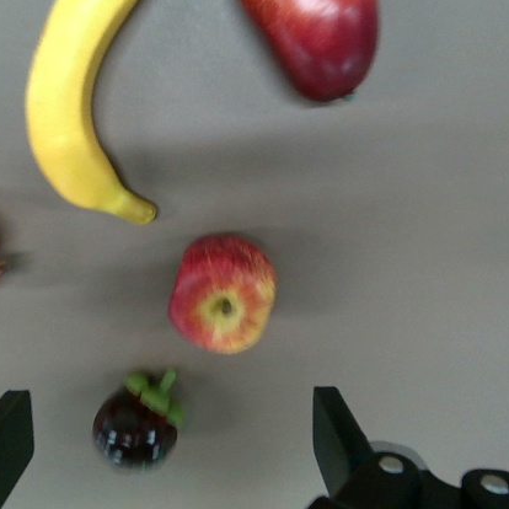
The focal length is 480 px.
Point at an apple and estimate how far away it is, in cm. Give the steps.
Pixel: (223, 293)
Edge pixels: (208, 351), (239, 238)
Size in pixels = √((239 − 208)² + (351 − 238)²) = 117 px
True size ≈ 7.3 cm
Distance from the camera = focal length × true size / size in pixels = 480 × 7.3 / 117 = 29.9 cm
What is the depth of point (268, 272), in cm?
29.7
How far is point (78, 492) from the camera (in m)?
0.41
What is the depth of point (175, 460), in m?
0.40
